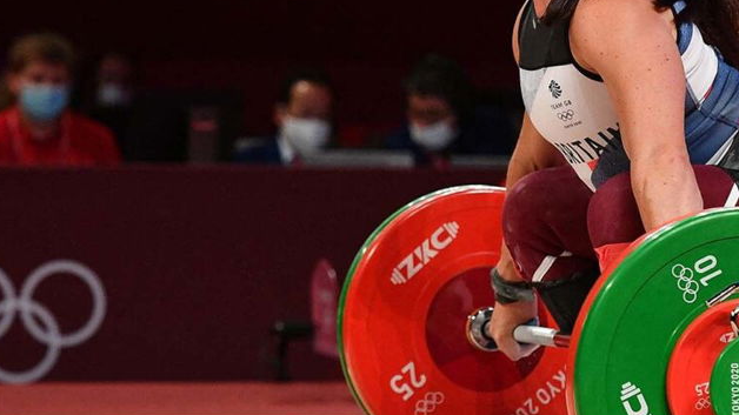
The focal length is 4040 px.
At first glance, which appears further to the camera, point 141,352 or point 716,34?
point 141,352

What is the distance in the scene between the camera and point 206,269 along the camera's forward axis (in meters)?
11.8

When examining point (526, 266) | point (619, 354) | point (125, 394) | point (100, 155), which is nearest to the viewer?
point (619, 354)

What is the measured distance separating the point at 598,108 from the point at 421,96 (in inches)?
315

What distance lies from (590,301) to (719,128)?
0.82 m

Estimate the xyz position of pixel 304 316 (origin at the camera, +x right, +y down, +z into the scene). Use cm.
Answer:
(-19, 32, 1189)

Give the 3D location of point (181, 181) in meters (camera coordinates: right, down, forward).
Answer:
(-0.55, -0.08, 11.91)

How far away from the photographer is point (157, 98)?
15031 millimetres

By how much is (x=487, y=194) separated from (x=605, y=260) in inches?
72.0

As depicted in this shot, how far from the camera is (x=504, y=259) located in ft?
23.0

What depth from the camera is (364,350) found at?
761 centimetres

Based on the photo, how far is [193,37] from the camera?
64.9 feet

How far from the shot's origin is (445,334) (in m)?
7.67

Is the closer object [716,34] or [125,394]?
[716,34]

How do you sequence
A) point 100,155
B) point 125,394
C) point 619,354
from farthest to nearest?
point 100,155, point 125,394, point 619,354

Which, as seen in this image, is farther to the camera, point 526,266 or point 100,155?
point 100,155

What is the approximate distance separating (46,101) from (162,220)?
1.83 metres

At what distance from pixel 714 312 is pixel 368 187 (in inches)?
252

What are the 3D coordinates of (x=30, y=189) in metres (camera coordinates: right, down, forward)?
(-0.99, -0.05, 11.75)

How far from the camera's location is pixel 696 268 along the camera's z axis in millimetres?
5582

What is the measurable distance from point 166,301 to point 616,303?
20.8ft

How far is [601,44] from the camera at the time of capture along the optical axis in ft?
19.6

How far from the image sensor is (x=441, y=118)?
1420 cm
